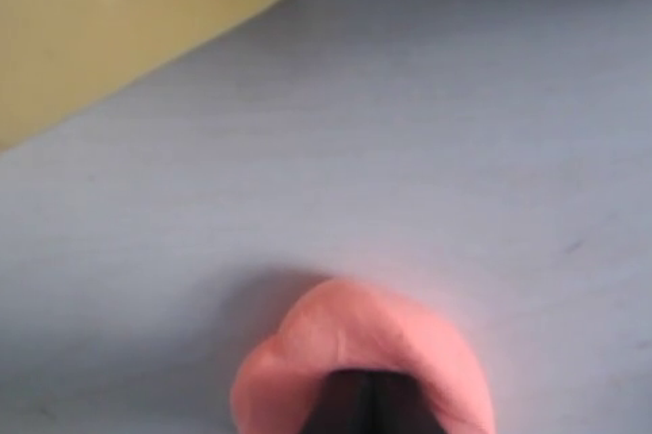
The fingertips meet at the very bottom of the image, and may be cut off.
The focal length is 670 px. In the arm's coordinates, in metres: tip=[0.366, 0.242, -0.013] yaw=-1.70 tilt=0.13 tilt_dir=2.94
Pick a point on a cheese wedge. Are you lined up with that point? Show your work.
Cheese wedge: at (58, 26)
Where the gripper would land: (373, 372)
Gap right in the picture ≈ -0.037 m
Gap up in the picture ≈ 0.070 m
Picture right, in the arm's axes = (cos(yaw), sin(yaw)) = (cos(-1.70), sin(-1.70)) = (-0.129, -0.992)
Picture up, in the arm's axes = (-sin(yaw), cos(yaw)) = (0.992, -0.129)
Move = gap right × picture right + gap up × picture up = -0.037 × (-0.129, -0.992) + 0.070 × (0.992, -0.129) = (0.074, 0.028) m
Target = tip + move = (0.366, 0.242) + (0.074, 0.028) = (0.440, 0.270) m
Distance to move = √(0.074² + 0.028²) = 0.079 m
Lined up (within 0.02 m)? 0.079 ≥ 0.02, so no
